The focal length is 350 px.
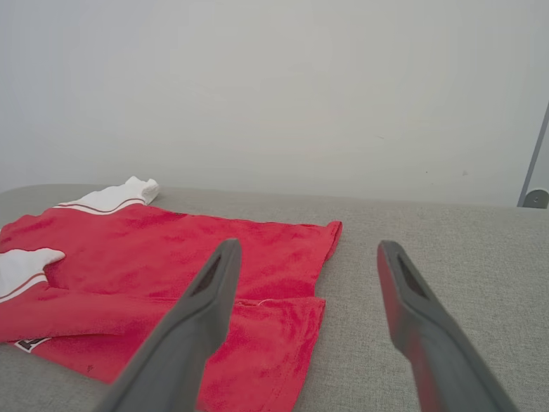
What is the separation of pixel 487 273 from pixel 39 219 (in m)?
0.552

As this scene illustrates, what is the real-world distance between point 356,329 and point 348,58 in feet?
1.446

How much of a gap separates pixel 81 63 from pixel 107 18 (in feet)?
0.368

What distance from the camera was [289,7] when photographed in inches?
21.20

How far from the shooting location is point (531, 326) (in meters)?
0.275

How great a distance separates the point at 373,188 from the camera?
66.9cm

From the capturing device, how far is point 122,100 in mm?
705

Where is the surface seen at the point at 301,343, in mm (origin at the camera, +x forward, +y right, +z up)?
(269, 21, -104)

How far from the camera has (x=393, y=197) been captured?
2.198 feet

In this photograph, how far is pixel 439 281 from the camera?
32.3 centimetres

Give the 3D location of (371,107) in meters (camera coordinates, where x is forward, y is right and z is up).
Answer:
(0.591, 0.170, 0.173)

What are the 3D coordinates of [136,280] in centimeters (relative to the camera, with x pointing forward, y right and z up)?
(37.0, -13.9, -7.5)

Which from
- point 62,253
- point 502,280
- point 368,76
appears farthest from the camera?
point 368,76

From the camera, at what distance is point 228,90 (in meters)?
0.637

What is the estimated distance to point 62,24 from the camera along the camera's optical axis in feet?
2.131

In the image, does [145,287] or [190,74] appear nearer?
[145,287]

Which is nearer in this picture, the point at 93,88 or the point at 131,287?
the point at 131,287

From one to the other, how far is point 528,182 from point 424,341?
705mm

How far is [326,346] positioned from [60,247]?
0.342 metres

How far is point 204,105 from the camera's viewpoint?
2.180ft

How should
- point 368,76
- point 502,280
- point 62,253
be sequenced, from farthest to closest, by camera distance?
point 368,76
point 62,253
point 502,280

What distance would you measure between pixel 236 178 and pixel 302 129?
18.1 cm

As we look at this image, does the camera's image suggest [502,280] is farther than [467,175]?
No
